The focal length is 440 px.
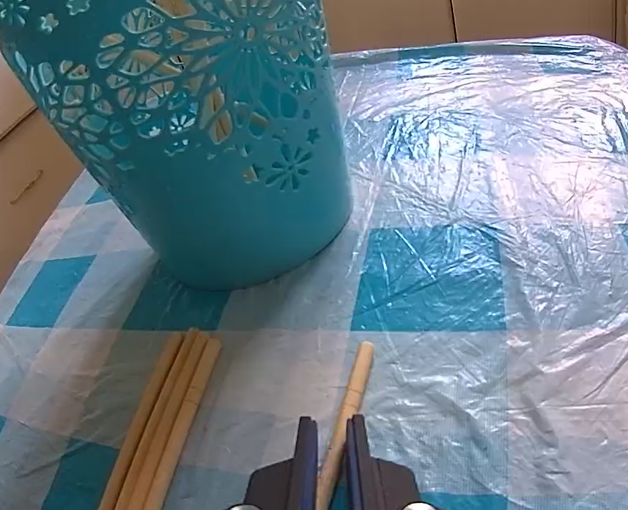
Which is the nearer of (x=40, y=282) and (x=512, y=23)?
(x=40, y=282)

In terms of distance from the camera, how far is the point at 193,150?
5.41 inches

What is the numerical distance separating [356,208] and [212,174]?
7.9cm

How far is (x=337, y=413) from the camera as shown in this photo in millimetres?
130

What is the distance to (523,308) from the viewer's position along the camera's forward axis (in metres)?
0.138

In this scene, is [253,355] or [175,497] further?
[253,355]

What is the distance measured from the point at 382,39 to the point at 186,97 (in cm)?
94.8

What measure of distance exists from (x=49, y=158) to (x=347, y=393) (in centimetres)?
132.7

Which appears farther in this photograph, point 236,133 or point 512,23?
point 512,23

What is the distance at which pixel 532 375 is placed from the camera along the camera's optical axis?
0.119 metres

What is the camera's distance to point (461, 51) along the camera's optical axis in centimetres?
31.6

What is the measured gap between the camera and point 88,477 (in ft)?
0.439

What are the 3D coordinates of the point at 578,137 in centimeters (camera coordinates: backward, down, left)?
(-20.3, -7.0, -14.1)

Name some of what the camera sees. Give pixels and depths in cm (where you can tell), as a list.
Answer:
- basket (191, 83): 12.2 cm
- lone chopstick (345, 411)
- checked tabletop (584, 290): 13.5 cm

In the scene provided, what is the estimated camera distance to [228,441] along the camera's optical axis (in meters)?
0.132

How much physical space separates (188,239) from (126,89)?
6.7cm

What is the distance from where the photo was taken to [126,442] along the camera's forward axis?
0.456ft

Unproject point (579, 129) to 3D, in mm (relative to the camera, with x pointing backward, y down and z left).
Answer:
(-209, -77, -147)
